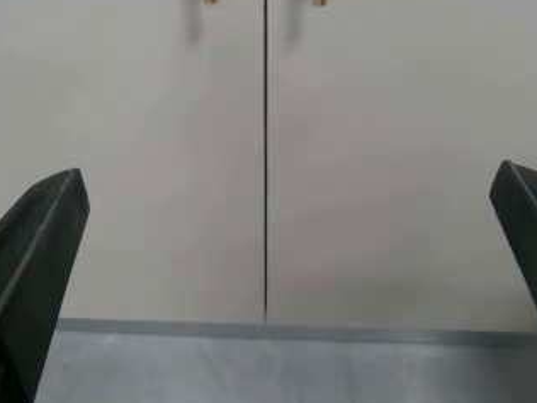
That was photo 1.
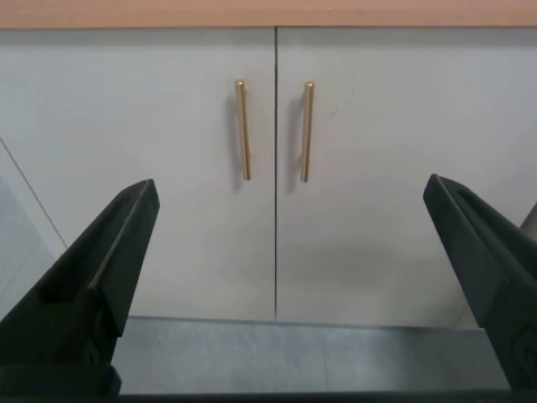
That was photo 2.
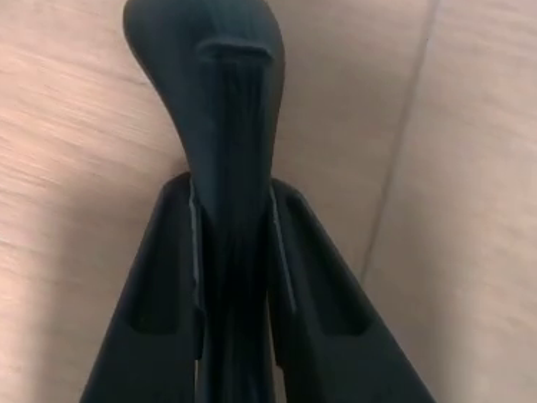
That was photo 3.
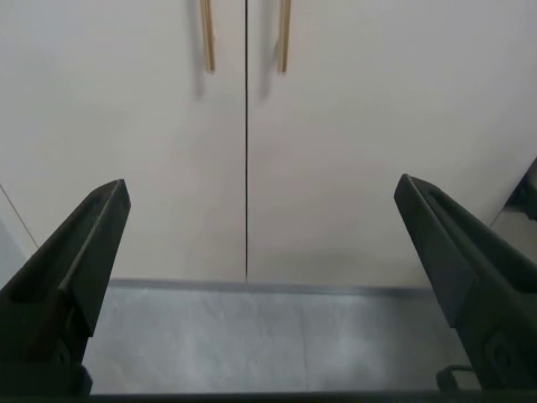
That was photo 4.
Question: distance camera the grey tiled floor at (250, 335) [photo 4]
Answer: Somewhere near 746 millimeters.

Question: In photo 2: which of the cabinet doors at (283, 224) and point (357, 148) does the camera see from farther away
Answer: The cabinet doors at (283, 224) lies farther out.

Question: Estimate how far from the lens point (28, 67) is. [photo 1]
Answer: Roughly 472 millimeters.

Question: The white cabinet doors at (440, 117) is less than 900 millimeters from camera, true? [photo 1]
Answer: Yes

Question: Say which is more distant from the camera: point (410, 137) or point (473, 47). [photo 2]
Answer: Looks like point (410, 137).

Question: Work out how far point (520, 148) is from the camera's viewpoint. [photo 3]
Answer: Depth: 184 millimeters.

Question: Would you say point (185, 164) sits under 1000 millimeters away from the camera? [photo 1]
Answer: Yes

